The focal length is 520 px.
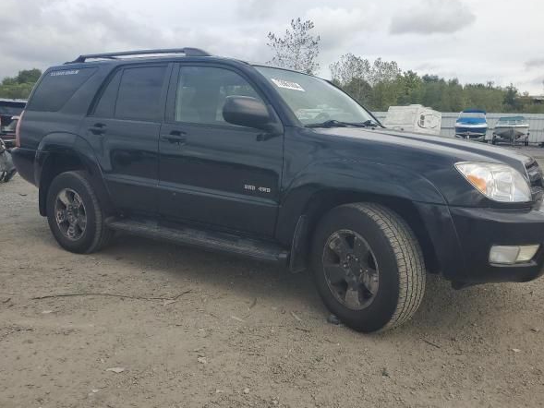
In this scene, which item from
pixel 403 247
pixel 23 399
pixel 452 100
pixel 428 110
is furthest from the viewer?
pixel 452 100

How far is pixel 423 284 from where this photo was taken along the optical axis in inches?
120

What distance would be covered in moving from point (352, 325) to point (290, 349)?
18.0 inches

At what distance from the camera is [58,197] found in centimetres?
486

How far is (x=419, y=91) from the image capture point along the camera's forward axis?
228ft

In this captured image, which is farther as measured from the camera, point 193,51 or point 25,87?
point 25,87

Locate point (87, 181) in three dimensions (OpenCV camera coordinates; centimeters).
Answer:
(-168, -20, 470)

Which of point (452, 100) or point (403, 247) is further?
point (452, 100)

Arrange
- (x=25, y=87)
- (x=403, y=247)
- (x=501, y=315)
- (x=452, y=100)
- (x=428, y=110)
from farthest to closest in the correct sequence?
(x=452, y=100), (x=25, y=87), (x=428, y=110), (x=501, y=315), (x=403, y=247)

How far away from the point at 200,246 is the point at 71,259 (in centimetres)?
150

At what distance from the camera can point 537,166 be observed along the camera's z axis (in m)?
3.53

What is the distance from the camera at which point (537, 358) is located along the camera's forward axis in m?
2.93

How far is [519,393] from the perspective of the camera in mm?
2563

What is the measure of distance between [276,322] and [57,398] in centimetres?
141

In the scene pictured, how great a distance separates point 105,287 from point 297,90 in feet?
6.94

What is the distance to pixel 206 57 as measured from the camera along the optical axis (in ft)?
13.5

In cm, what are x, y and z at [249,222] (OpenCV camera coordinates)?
(-16, 13, 368)

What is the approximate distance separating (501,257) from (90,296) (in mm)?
2770

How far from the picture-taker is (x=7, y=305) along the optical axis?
3.58m

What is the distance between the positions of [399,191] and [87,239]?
2.98 meters

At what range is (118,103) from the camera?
15.0 ft

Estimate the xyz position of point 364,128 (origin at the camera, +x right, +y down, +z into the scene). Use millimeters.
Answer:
(701, -571, 3904)

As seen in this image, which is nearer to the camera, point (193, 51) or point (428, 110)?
point (193, 51)
